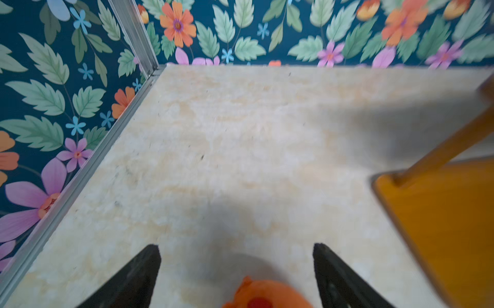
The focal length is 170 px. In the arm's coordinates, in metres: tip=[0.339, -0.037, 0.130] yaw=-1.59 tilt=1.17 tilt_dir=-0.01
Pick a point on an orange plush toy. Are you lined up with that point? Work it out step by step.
Orange plush toy: at (266, 293)
Where the gripper would land if lowered straight down: (241, 279)
Gap right in the picture ≈ 0.022 m
Gap up in the picture ≈ -0.013 m
Picture right, in the arm's axes = (cos(yaw), sin(yaw)) = (cos(-1.59), sin(-1.59)) = (-0.019, -1.000)
Picture up, in the arm's axes = (-sin(yaw), cos(yaw)) = (1.000, -0.019)
Move = gap right × picture right + gap up × picture up = 0.022 × (-0.019, -1.000) + (-0.013) × (1.000, -0.019) = (-0.013, -0.022) m
Goal = tip + move = (0.339, -0.037) + (-0.013, -0.022) = (0.326, -0.059) m
Length of the move = √((-0.013)² + (-0.022)²) = 0.026 m
Lined up (within 0.02 m)? 0.026 ≥ 0.02, so no
